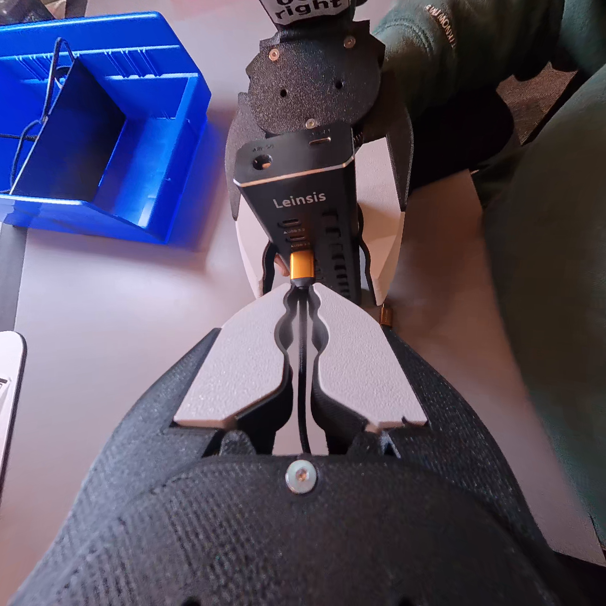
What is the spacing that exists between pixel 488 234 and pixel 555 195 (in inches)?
2.35

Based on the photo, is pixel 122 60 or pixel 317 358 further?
pixel 122 60

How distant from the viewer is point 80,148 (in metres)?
0.32

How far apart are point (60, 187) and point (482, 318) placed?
48.6cm

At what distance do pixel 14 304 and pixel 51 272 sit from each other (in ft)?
0.21

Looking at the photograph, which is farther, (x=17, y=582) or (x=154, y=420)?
(x=17, y=582)

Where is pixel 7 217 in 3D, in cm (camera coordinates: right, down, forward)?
(-36.9, -10.6, 31.8)

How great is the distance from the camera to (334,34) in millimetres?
132

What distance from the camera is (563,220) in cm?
18.2

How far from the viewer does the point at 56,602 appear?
0.119ft

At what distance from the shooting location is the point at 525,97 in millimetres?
1087

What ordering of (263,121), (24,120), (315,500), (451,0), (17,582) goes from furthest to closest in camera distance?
(24,120)
(17,582)
(451,0)
(263,121)
(315,500)

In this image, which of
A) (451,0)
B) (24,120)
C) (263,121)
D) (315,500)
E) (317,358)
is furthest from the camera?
(24,120)

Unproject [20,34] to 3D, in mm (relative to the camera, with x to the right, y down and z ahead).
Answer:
(-325, -308, 292)

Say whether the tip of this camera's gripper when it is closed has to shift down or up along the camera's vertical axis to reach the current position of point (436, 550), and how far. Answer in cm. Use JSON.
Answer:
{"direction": "down", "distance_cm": 4.9}

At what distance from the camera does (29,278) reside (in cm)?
33.5

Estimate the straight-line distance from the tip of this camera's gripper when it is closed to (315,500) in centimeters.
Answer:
10.8

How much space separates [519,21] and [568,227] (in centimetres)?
18.0

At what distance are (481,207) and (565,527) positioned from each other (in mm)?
273

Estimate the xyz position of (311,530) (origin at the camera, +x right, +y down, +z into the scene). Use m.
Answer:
(0.002, 0.039, 0.043)

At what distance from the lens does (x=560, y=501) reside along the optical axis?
19.4 centimetres

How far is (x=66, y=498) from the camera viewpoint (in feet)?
0.85

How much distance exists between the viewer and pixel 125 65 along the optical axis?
0.30 metres

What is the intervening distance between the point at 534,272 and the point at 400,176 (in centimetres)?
15.3

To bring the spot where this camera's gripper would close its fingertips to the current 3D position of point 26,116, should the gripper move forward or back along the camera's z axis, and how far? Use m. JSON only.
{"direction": "forward", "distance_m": 0.218}

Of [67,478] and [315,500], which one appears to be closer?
[315,500]

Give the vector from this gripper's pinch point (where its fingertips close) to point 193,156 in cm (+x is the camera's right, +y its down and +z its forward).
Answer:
(-13.1, -16.7, 16.1)
